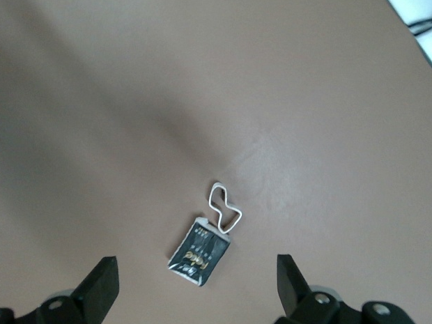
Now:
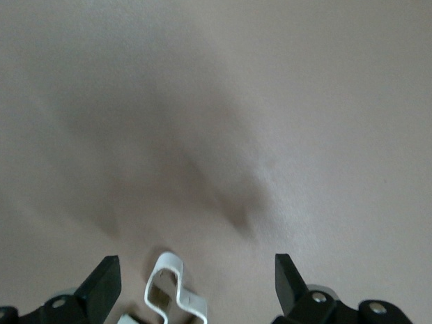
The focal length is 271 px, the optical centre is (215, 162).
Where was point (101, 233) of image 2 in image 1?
[186, 175]
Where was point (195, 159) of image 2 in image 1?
[231, 133]
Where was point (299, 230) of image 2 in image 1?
[289, 165]
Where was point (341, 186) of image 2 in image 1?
[309, 140]
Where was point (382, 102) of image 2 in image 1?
[326, 93]
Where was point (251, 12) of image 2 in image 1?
[253, 55]
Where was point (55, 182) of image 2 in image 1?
[161, 151]
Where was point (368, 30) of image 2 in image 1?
[314, 57]
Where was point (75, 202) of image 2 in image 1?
[171, 161]
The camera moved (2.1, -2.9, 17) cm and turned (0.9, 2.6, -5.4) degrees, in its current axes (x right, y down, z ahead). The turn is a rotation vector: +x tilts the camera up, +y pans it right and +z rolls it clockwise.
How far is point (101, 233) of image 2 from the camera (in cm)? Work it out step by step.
Match in image 1: (186, 175)
Lens distortion: small
With the camera's turn undone = (186, 175) rotated by (-0.9, -2.6, 5.4) degrees = (172, 176)
Disparity in x = 172 - 101 = 71 px
Pixels from centre = 172 - 215 = -43 px
Depth = (focal length × move right - pixels from centre × move ahead) / disparity = (271 × 2.1 - (-43) × 17) / 71 = (569.1 - (-731)) / 71 = 1300.1 / 71 = 18.3 cm
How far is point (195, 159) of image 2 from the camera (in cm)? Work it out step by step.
Match in image 1: (231, 133)
Lens distortion: small
With the camera's turn undone = (231, 133) rotated by (-0.9, -2.6, 5.4) degrees = (221, 138)
Disparity in x = 221 - 195 = 26 px
Pixels from centre = 221 - 215 = 6 px
Depth = (focal length × move right - pixels from centre × move ahead) / disparity = (271 × 2.1 - 6 × 17) / 26 = (569.1 - 102) / 26 = 467.1 / 26 = 18.0 cm
